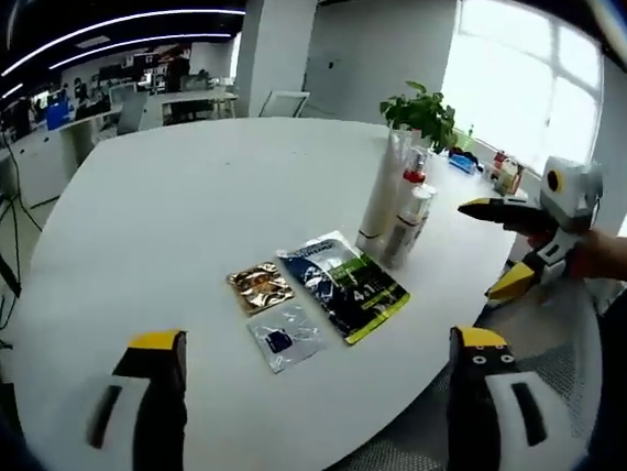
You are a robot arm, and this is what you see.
The direct distance between the potted plant at (422, 117) and the spot at (272, 365) works out to 100 cm.
The tube at (378, 196) lies at roughly 29 cm from the camera.
Seen from the camera, the spot at (448, 309) lies at a depth of 28 cm.
In camera coordinates, the potted plant at (422, 117) has a depth of 80 cm.
In this photo, of the spot at (347, 101) and the round white table at (175, 216), the one closer to the camera is the round white table at (175, 216).
In the real scene, the spot at (297, 62) and the round white table at (175, 216) are separated by 299 cm, point to point.
The distance between the lens and the spot at (391, 112) is 95 cm.
